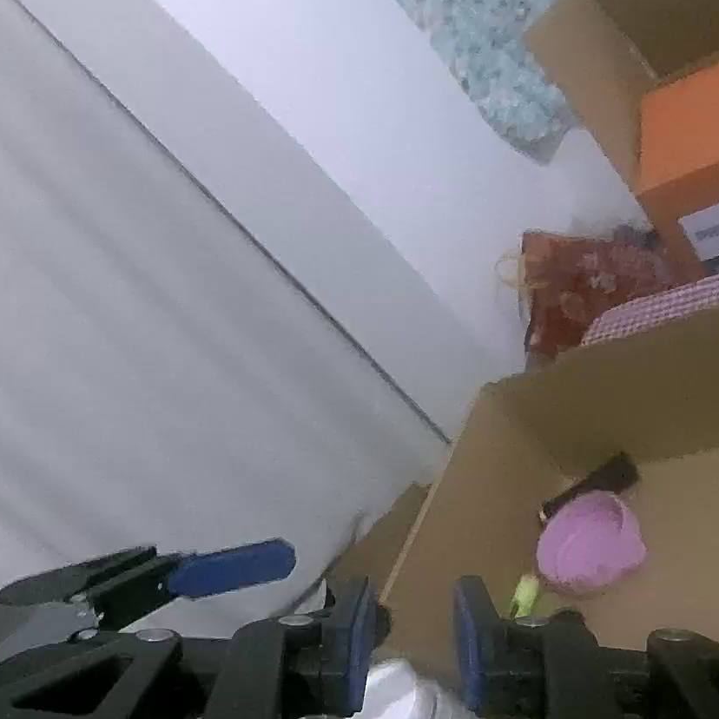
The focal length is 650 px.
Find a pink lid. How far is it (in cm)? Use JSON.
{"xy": [590, 544], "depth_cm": 41.3}
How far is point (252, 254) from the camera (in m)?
1.248
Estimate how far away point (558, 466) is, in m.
0.492
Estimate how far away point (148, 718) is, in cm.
7.1
